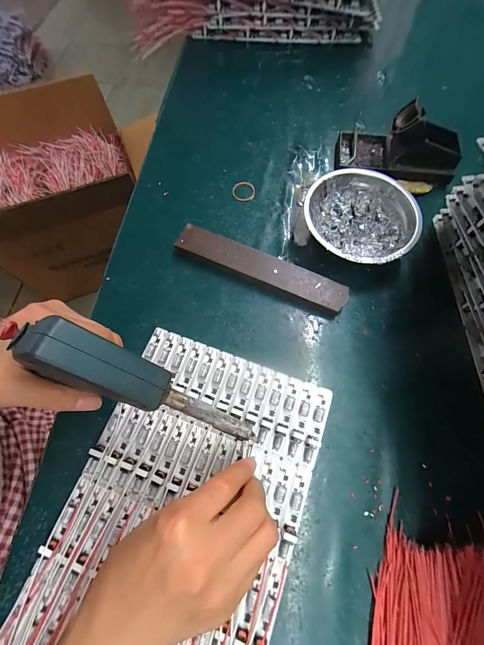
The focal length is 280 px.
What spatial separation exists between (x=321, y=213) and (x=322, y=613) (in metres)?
0.387

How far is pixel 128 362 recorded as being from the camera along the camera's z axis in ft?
0.564

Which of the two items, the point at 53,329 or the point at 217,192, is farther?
the point at 217,192

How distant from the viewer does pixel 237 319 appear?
0.308 meters

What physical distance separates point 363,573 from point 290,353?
0.624ft

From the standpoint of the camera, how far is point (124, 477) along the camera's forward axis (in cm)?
24.7

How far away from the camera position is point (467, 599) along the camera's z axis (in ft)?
0.675

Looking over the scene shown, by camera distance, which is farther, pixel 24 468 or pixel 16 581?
pixel 24 468

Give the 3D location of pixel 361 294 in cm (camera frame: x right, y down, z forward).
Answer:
(13.7, -3.2, 32.0)

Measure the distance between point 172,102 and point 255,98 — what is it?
5.85 inches

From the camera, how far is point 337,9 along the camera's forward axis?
44.4cm

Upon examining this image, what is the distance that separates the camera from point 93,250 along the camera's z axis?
861 millimetres

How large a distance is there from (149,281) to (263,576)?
0.304 m

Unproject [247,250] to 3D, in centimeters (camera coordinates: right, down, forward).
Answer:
(0.6, -8.4, 32.4)

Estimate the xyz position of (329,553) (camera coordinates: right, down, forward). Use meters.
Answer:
(0.073, 0.193, 0.233)

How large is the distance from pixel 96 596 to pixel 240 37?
0.744 m

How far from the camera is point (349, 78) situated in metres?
0.454

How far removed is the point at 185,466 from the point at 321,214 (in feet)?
1.040

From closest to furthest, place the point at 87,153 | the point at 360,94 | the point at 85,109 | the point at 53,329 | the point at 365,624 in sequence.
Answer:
the point at 53,329 < the point at 365,624 < the point at 360,94 < the point at 87,153 < the point at 85,109

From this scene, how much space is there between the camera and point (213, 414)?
0.209 m

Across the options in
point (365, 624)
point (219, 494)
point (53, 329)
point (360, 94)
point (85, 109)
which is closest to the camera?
point (53, 329)

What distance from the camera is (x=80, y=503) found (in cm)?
24.2

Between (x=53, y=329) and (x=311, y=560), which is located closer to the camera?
(x=53, y=329)
